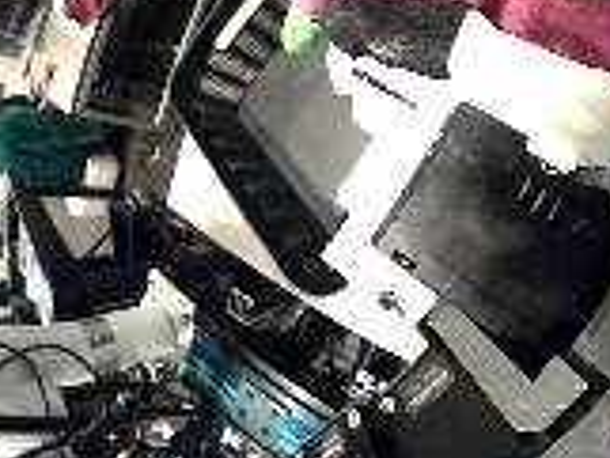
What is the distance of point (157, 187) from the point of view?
5.355 ft

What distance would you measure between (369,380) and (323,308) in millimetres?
121

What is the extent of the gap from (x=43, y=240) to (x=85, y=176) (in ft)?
4.459

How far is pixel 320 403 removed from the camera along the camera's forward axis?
0.364 meters

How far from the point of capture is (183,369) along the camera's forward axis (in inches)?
19.34

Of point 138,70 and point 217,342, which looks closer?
point 217,342

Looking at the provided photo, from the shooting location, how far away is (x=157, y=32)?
1.557 meters

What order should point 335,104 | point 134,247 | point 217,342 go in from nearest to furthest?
point 335,104
point 217,342
point 134,247

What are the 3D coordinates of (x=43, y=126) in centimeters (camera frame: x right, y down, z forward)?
(-155.1, -54.2, 121.6)

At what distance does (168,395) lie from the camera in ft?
1.644

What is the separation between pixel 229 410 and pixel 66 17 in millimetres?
1674

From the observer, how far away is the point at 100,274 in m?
0.596

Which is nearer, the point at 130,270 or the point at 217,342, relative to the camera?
the point at 217,342

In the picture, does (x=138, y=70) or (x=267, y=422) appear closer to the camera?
(x=267, y=422)

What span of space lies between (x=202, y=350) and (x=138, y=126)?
123.7cm

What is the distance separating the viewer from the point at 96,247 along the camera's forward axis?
1.331m

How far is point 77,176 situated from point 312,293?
2068 mm

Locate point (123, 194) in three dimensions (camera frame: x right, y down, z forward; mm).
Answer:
(-904, -145, 1261)

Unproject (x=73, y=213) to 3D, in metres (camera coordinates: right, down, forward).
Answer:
(-1.689, -0.052, 1.728)

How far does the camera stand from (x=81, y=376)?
0.325m

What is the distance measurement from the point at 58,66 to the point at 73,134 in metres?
0.438

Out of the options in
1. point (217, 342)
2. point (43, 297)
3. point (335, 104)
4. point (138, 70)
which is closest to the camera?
point (335, 104)

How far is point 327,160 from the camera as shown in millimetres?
385
